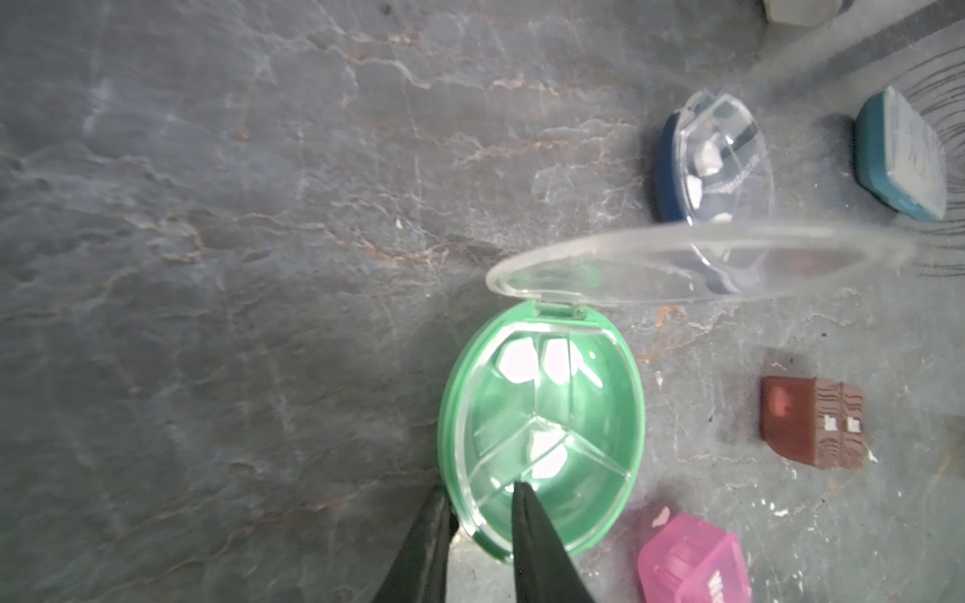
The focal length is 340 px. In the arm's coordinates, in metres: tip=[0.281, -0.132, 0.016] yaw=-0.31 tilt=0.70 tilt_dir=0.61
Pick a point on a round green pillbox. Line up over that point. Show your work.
Round green pillbox: at (543, 433)
Spot straight below the gripper: (479, 495)
Gap right in the image ≈ 0.027 m
Gap up in the image ≈ 0.011 m
Image right, in the arm's axes = (cos(yaw), sin(yaw)) = (cos(-0.31), sin(-0.31)) = (0.952, -0.305)
Image up, in the arm's axes = (-sin(yaw), cos(yaw)) = (0.305, 0.952)
Move = gap right * image right + gap up * image up = 0.027 * (0.952, -0.305) + 0.011 * (0.305, 0.952) = (0.029, 0.002) m
New position = tip + move = (0.281, -0.132) + (0.029, 0.002) = (0.310, -0.130) m
Distance to move = sqrt(0.029^2 + 0.002^2) = 0.029 m
Lined up already (within 0.02 m)? 0.029 >= 0.02, so no
